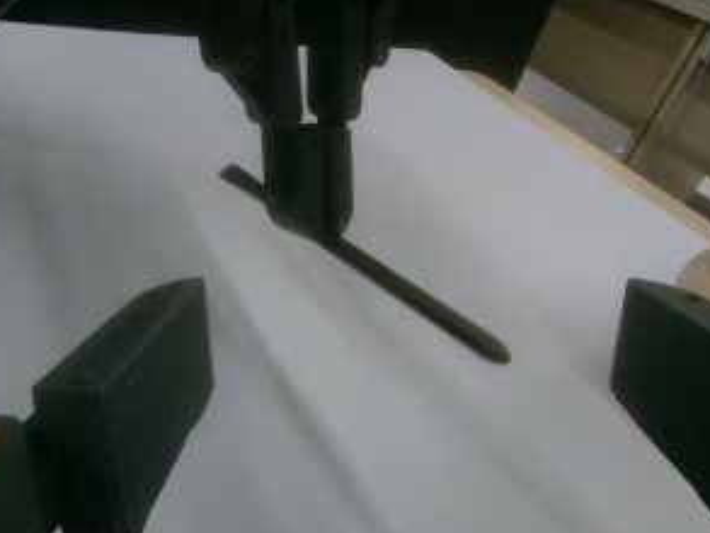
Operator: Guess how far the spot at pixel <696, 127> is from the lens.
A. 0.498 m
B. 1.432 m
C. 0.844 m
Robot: B
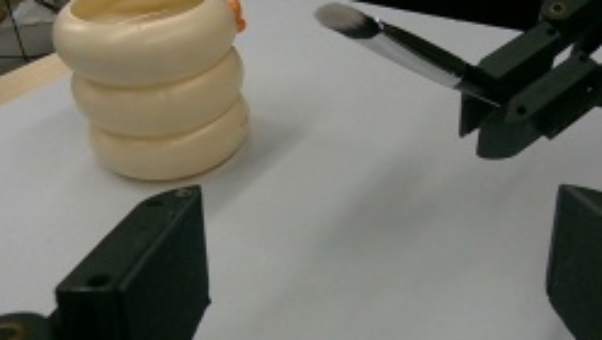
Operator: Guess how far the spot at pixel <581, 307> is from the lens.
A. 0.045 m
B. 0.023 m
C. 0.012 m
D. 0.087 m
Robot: D
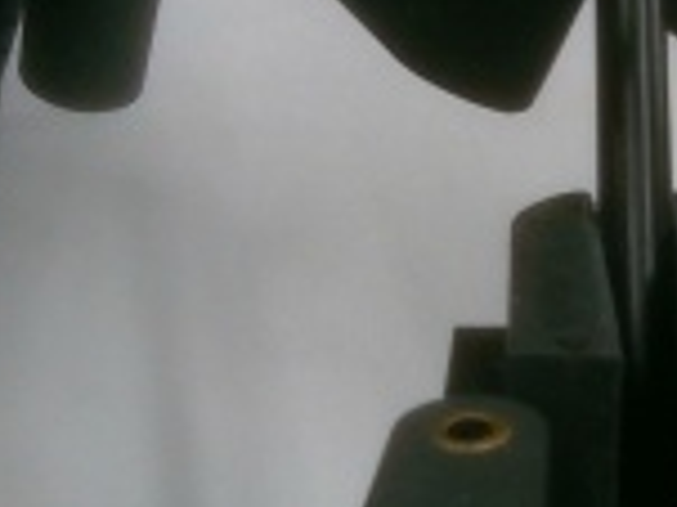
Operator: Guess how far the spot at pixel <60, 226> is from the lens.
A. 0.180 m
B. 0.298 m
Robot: B
